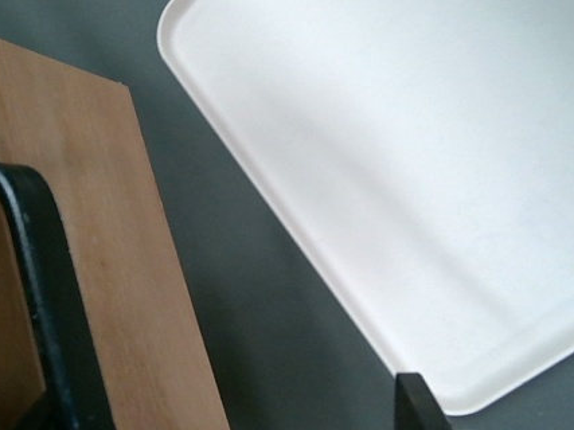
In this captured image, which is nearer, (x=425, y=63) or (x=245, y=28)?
(x=425, y=63)

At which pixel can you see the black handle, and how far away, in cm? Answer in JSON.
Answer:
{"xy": [54, 325], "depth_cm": 11.5}

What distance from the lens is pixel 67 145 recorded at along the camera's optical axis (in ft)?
0.709

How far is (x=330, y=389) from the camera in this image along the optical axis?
1.270ft

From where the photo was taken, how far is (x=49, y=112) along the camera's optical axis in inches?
8.42

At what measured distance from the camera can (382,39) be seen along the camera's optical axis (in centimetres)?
35.9

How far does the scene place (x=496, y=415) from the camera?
34.4cm

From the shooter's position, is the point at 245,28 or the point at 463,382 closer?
the point at 463,382

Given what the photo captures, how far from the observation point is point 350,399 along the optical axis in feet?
1.251

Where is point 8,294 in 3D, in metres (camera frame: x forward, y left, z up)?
(0.158, 0.087, -0.025)

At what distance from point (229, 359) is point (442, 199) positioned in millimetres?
210

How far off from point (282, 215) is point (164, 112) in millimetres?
141

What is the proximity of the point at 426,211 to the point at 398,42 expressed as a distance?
4.62 inches

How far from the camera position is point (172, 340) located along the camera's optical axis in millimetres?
229

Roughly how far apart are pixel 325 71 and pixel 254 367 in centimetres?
23.4

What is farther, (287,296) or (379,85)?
(287,296)

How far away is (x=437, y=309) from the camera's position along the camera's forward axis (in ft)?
1.155

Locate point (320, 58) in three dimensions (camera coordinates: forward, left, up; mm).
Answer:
(378, -24, 115)
